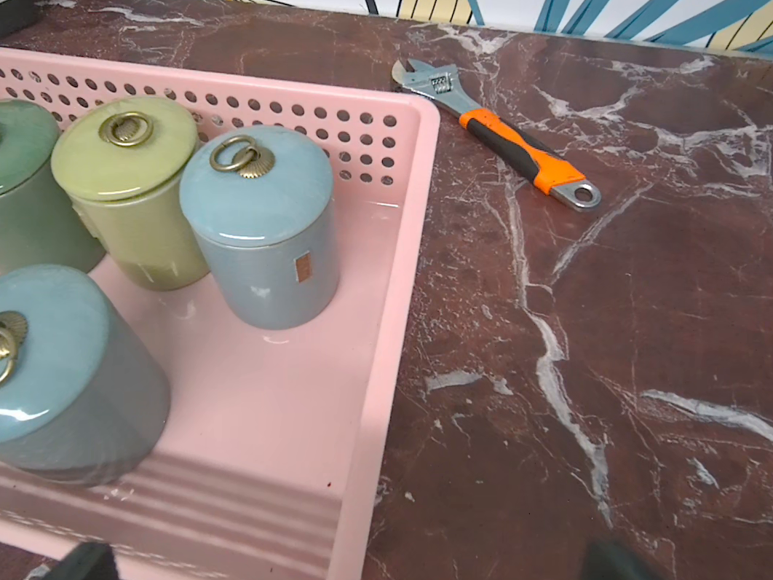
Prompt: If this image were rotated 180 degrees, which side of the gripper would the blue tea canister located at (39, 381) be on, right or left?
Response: Right

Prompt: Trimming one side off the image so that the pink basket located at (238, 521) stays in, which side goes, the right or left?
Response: Right

